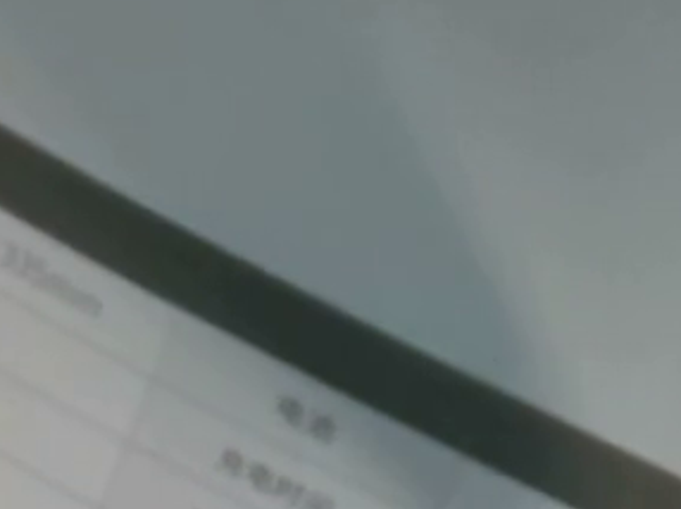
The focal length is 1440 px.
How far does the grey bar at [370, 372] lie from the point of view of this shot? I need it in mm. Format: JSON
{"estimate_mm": 146}

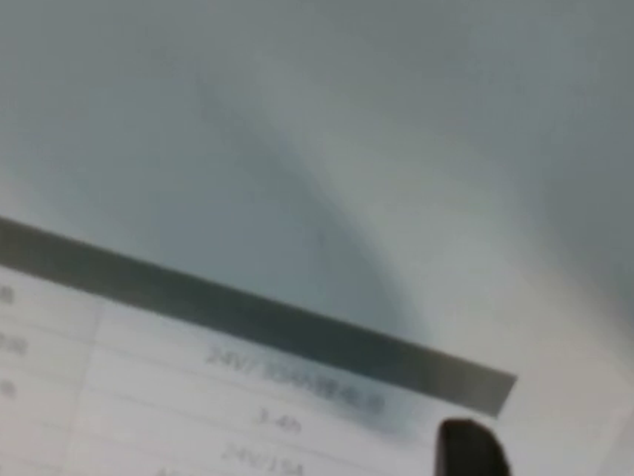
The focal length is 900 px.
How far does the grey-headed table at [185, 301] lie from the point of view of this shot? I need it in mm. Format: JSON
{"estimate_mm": 137}

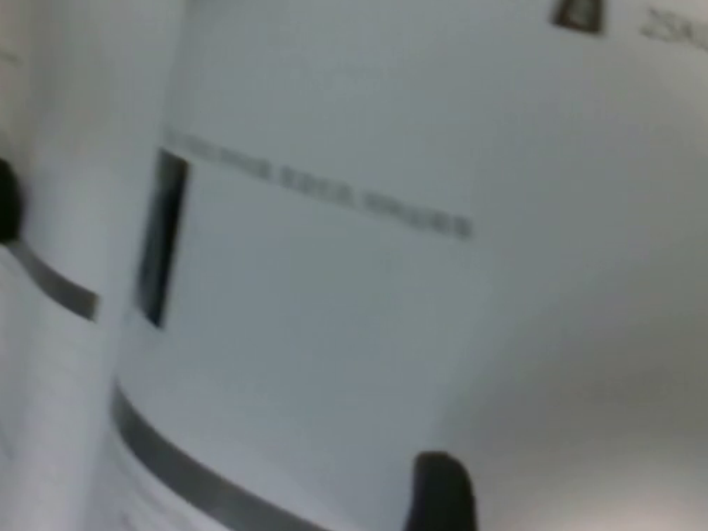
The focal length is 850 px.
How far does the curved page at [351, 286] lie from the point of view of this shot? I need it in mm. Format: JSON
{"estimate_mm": 176}

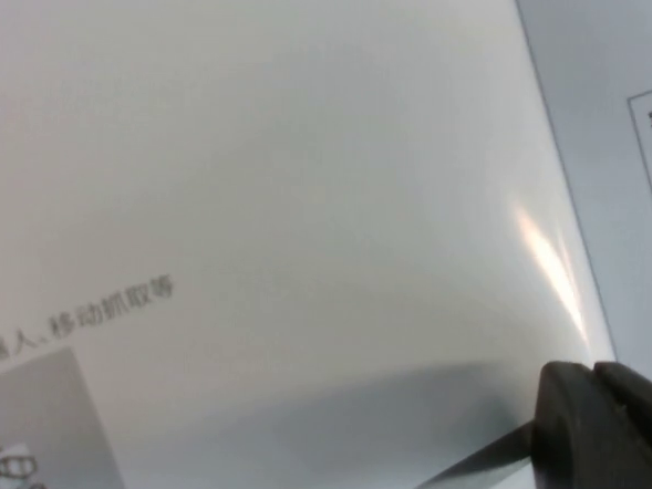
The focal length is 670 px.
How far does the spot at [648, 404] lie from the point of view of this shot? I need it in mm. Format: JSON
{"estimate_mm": 95}

